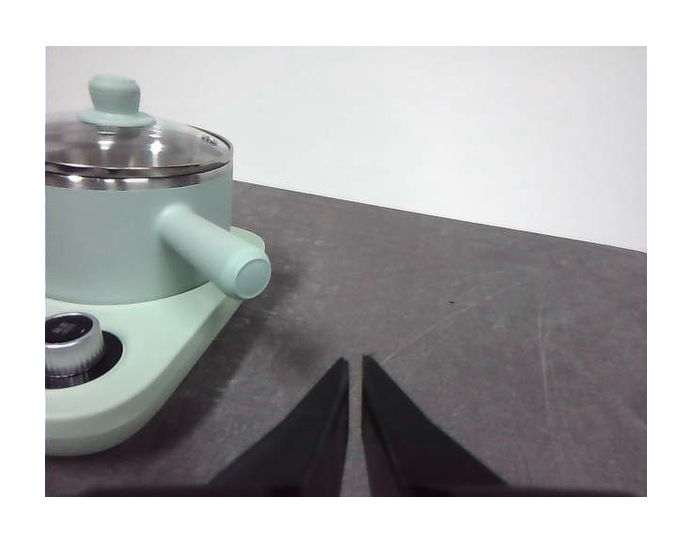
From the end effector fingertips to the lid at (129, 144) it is 9in.
